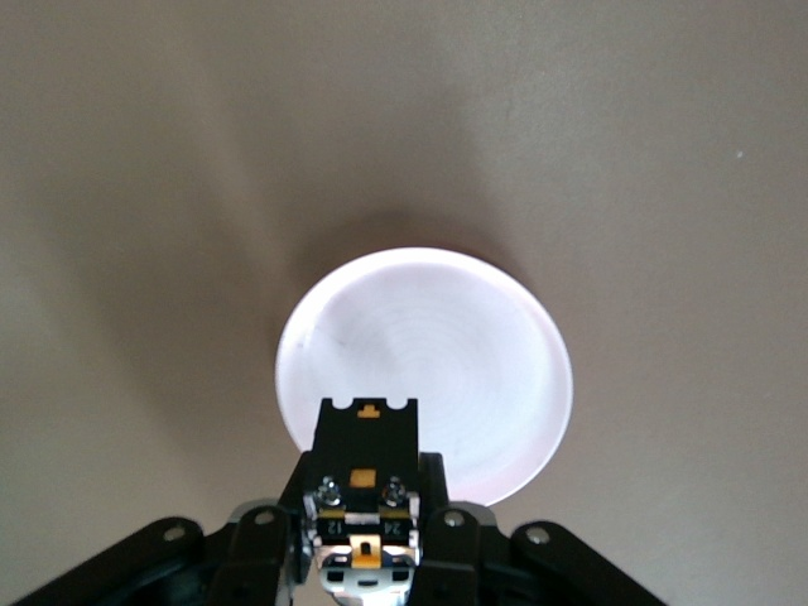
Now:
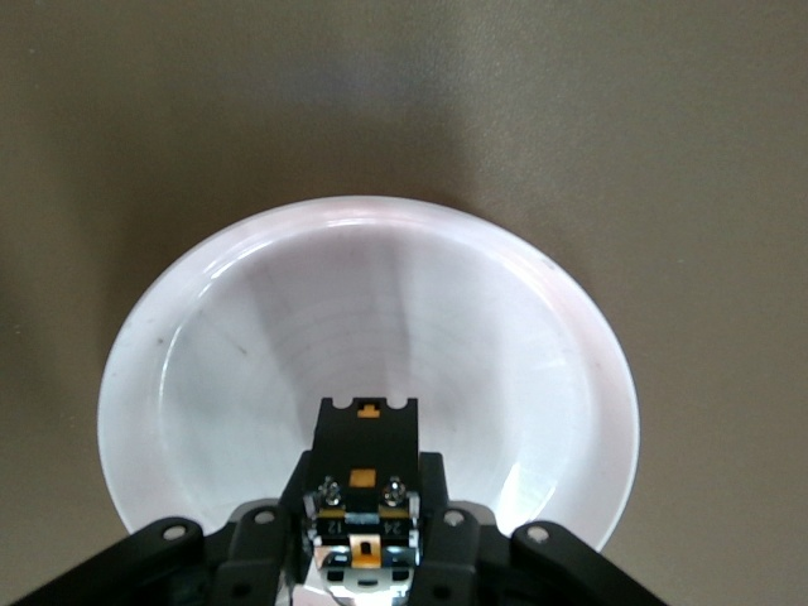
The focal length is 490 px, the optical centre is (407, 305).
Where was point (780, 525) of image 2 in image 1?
[704, 397]
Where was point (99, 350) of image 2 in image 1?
[272, 356]
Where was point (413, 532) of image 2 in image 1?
moved
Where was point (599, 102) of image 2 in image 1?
[495, 173]
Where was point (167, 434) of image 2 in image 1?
[313, 395]
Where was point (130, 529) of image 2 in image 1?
[304, 449]
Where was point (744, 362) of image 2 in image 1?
[634, 295]
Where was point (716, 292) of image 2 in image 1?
[600, 256]
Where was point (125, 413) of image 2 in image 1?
[291, 385]
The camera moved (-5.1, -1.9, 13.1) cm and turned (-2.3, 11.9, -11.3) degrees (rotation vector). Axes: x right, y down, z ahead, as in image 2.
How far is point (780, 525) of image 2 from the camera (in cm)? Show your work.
In image 1: (704, 397)
Lens distortion: small
Corrected for the turn = (704, 397) rotated by (2.3, -11.9, 11.3) degrees = (559, 411)
Shift in x = 559 - 780 = -221 px
Pixels from centre = 559 - 407 = 152 px
Depth = (focal length · move right - pixels from centre · move ahead) / shift = (490 · (-5.1) - 152 · 13.1) / (-221) = (-2499 - 1991.2) / (-221) = -4490.2 / (-221) = 20.3 cm
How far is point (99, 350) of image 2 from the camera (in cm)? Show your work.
In image 1: (272, 356)
Lens distortion: small
Corrected for the turn = (272, 356) rotated by (2.3, -11.9, 11.3) degrees = (149, 299)
Shift in y = 299 - 350 = -51 px
Pixels from centre = 299 - 305 = -6 px
Depth = (focal length · move down - pixels from centre · move ahead) / shift = (490 · (-1.9) - (-6) · 13.1) / (-51) = (-931 - (-78.6)) / (-51) = -852.4 / (-51) = 16.7 cm
